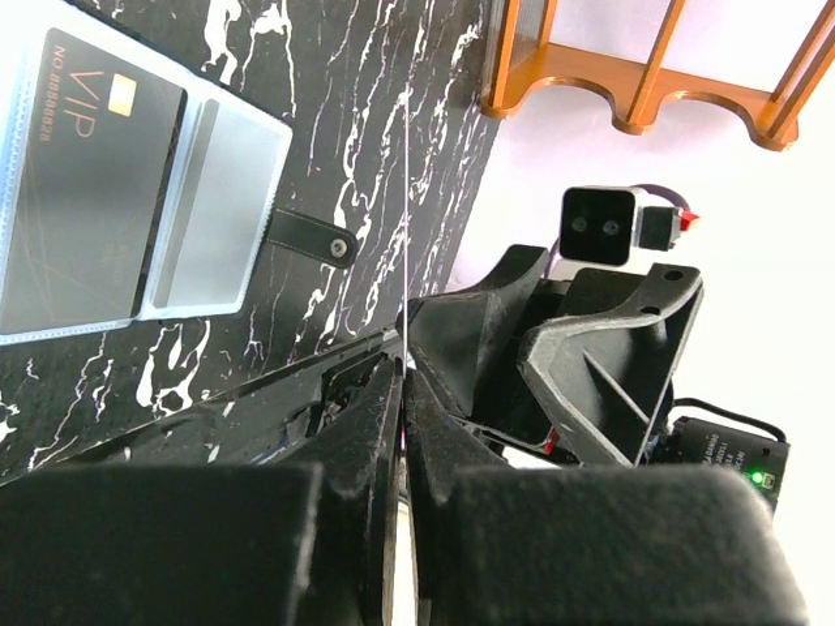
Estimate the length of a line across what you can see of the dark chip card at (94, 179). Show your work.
Real span ≈ 8.4 cm
Endpoints: (66, 325), (118, 57)
Span in the image = √((118 - 66)² + (325 - 57)²) = 273 px
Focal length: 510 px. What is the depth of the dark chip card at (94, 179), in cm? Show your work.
Depth = focal length × real span / span in the image = 510 × 8.4 / 273 = 15.7 cm
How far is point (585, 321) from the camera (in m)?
0.177
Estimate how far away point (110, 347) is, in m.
0.203
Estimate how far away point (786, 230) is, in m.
0.620
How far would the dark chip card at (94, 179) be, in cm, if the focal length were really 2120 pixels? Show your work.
Depth = focal length × real span / span in the image = 2120 × 8.4 / 273 = 65.2 cm
